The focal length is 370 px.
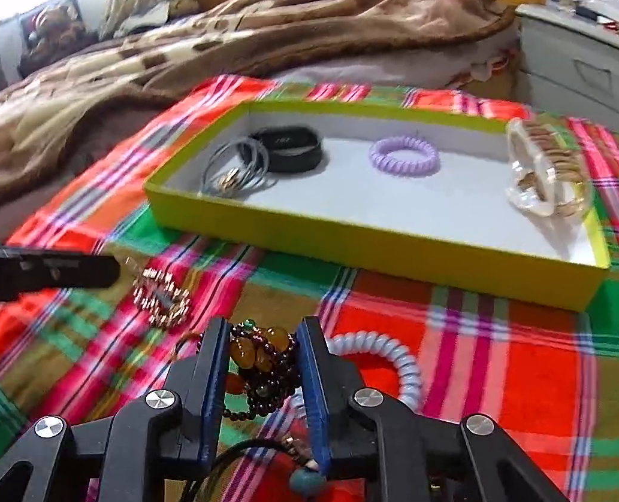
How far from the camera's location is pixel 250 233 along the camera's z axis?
0.21 meters

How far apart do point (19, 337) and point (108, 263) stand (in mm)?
91

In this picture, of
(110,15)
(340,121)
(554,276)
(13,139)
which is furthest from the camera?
(110,15)

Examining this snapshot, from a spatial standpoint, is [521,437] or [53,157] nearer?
[521,437]

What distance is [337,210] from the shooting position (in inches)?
9.09

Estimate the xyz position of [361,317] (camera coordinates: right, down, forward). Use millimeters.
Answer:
(25, 32, 173)

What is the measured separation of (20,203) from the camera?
404 mm

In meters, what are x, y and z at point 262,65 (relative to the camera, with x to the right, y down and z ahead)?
(-0.068, -0.297, 0.536)

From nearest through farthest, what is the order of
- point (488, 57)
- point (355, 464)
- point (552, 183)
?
point (355, 464) < point (552, 183) < point (488, 57)

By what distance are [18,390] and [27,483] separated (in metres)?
0.15

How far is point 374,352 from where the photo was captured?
0.506ft

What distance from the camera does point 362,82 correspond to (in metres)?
0.57

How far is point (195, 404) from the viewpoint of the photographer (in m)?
0.07

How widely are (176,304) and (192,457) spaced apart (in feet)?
0.44

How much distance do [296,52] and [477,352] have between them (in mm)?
554

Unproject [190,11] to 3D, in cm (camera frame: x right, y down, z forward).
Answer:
(-72.8, -157.0, 195.0)

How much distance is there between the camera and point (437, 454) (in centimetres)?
6.5

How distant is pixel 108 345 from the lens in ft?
0.55

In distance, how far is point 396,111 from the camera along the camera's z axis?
0.905ft

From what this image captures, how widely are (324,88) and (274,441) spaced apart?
0.37 m

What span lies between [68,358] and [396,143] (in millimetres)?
273

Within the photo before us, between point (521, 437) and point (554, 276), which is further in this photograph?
point (554, 276)

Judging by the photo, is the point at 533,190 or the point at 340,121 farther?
the point at 340,121
